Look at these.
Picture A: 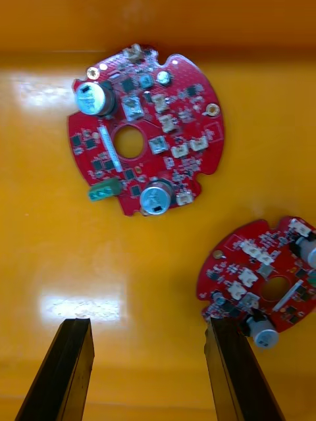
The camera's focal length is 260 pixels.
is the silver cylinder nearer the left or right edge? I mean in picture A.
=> left
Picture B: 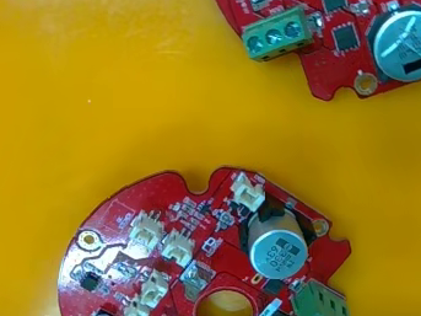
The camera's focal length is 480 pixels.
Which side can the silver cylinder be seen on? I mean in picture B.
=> right
